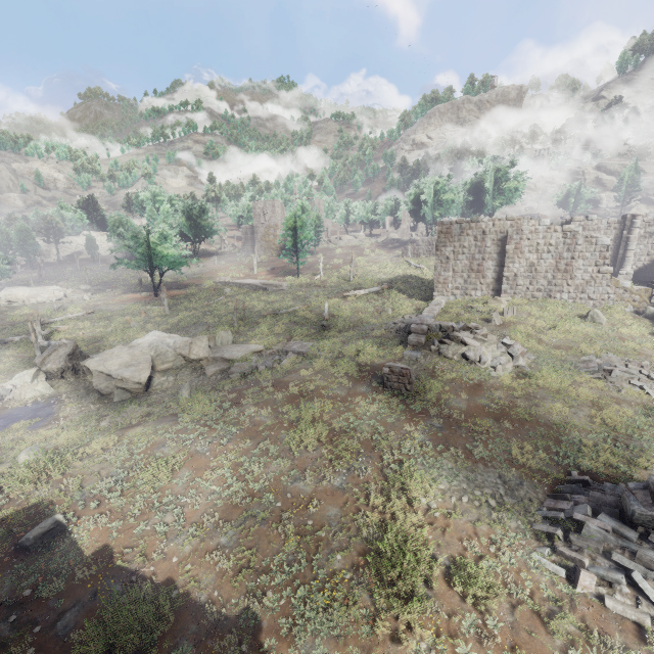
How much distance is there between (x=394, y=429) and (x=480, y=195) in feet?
169

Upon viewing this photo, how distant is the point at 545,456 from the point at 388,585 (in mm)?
6976

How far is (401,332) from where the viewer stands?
20.4 metres

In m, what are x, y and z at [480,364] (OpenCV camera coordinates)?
(7.36, 1.78, 15.64)

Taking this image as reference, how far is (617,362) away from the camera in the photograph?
15.3m

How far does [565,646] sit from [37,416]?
71.9ft

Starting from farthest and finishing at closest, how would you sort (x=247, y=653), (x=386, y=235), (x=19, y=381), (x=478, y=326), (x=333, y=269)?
(x=386, y=235)
(x=333, y=269)
(x=19, y=381)
(x=478, y=326)
(x=247, y=653)

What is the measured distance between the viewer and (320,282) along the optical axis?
43.7 m

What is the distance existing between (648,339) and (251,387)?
71.5 ft

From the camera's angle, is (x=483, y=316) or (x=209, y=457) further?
(x=483, y=316)

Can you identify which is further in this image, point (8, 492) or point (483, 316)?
point (483, 316)

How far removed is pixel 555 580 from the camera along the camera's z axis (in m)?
7.47

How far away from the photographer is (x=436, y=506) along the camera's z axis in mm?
9352

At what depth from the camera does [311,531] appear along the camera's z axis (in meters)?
8.79

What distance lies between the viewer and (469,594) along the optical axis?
24.1ft

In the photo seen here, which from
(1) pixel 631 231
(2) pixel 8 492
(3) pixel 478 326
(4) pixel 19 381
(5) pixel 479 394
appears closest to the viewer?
(2) pixel 8 492

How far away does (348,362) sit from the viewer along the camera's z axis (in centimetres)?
1611

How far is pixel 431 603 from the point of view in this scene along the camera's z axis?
270 inches

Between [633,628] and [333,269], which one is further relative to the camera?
[333,269]

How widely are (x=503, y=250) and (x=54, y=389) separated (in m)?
31.3

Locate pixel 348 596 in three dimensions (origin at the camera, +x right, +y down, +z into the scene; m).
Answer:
(0.49, 6.01, 7.30)

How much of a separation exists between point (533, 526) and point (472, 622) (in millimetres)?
3182

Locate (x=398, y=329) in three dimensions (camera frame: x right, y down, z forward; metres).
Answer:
(4.52, 0.16, 20.83)
